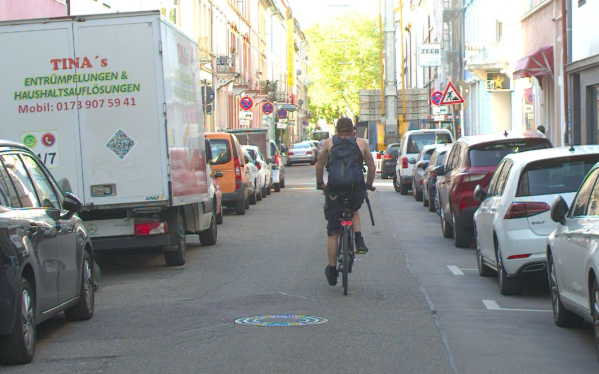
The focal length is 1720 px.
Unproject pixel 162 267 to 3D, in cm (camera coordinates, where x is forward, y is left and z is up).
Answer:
(2165, 172, -101)

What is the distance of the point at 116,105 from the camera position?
69.3 ft

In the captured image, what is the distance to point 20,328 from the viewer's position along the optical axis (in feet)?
39.9

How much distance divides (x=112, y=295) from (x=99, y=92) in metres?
4.03

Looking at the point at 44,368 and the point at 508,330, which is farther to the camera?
the point at 508,330

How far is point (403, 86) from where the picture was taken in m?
77.7

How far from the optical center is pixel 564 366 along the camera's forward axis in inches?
462

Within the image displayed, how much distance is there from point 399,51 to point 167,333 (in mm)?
65762

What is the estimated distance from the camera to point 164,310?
15.5 metres

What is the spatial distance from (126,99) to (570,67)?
25381mm

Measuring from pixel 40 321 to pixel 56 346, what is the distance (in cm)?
70

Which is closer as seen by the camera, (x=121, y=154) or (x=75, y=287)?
(x=75, y=287)

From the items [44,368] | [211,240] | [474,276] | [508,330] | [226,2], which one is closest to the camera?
[44,368]

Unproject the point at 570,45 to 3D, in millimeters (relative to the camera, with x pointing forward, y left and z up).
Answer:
(44653, -7075, 3668)

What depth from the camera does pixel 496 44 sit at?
69737 millimetres

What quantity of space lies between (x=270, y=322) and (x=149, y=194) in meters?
7.36

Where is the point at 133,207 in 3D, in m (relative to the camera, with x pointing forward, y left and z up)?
(25.75, 2.49, -0.31)

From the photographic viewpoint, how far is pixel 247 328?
13.8 metres

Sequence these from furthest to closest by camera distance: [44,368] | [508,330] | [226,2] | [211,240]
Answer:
[226,2] > [211,240] > [508,330] > [44,368]

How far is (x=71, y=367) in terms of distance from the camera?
39.6 feet

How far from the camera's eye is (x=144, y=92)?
21137 millimetres

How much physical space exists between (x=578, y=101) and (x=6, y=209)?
3344 centimetres

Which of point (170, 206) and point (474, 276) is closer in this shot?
point (474, 276)
